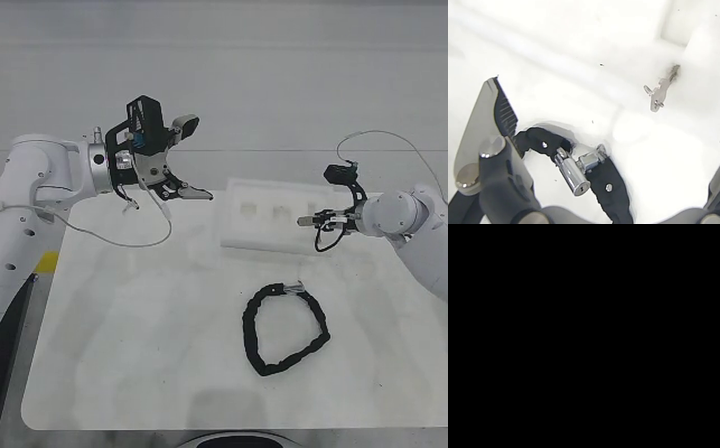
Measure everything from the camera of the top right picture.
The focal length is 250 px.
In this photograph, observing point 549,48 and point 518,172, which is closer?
point 518,172

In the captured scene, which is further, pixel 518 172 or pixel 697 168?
pixel 697 168

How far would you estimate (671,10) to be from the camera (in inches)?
6.17

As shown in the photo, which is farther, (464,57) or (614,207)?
(464,57)

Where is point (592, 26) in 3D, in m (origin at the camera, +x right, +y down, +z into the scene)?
(0.003, -0.067, 0.190)

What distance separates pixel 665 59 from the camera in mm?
171

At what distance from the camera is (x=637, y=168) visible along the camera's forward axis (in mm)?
268

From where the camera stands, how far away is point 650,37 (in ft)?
0.56

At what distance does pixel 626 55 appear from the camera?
18.4 cm

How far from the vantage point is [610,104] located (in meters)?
0.25

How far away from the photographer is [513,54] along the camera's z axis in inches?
11.60

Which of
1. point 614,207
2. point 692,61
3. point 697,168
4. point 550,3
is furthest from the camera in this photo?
point 614,207

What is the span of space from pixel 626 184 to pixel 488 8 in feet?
0.75

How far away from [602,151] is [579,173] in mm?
31

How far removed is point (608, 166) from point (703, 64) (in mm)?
157

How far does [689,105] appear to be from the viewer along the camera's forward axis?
17.0 cm

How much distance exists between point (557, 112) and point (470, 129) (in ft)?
0.61

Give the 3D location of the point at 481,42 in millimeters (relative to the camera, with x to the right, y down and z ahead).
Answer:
(-127, -84, 315)

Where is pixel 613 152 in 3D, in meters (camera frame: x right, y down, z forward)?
(0.029, 0.044, 0.276)

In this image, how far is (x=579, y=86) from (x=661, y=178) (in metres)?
0.13

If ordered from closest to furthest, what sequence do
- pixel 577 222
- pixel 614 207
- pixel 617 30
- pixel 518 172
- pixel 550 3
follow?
1. pixel 577 222
2. pixel 518 172
3. pixel 617 30
4. pixel 550 3
5. pixel 614 207

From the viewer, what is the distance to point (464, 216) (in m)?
0.10

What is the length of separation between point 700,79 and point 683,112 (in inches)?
1.09
